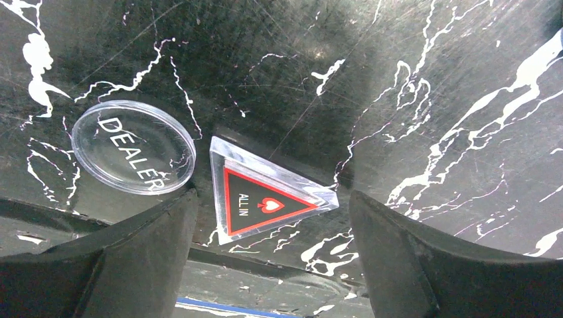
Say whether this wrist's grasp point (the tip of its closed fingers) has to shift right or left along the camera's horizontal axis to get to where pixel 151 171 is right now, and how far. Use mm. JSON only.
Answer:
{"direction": "left", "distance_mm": 56}

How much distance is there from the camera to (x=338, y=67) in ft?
0.347

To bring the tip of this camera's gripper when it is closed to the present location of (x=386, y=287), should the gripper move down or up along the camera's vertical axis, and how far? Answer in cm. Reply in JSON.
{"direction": "down", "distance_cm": 2.7}

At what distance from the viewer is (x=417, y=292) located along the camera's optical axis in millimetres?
78

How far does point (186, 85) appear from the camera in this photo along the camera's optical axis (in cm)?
10.8

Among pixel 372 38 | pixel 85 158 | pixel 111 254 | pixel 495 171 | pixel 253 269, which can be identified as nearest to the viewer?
pixel 111 254

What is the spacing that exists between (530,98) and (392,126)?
0.186 feet

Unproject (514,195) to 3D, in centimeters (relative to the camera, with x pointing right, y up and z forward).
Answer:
(13.7, -1.9, 16.3)

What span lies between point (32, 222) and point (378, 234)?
0.192 meters

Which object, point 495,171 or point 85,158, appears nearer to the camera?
point 85,158

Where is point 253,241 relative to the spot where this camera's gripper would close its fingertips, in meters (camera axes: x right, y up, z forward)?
(-0.012, -0.033, 0.033)

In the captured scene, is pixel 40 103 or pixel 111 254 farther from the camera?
pixel 40 103

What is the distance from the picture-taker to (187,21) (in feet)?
0.304

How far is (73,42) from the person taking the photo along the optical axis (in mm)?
95

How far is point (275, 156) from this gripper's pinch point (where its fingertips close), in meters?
0.025

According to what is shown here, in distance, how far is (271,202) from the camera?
14.3cm

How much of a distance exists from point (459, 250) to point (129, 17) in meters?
0.118

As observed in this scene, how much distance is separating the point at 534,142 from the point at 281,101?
124 millimetres

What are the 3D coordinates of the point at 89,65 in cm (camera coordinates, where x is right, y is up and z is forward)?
(-6.6, 3.4, 10.1)

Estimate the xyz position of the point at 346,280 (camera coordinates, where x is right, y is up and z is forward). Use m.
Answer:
(0.056, -0.096, 0.230)

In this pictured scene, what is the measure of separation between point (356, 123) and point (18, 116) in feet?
0.452

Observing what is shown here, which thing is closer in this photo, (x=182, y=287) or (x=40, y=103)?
(x=40, y=103)

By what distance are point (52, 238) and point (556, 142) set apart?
11.17 inches

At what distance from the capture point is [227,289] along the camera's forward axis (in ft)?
0.773

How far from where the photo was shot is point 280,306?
26.4 cm

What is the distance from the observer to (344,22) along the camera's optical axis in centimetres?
9.5

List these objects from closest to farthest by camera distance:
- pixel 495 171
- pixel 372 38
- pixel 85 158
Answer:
pixel 372 38
pixel 85 158
pixel 495 171
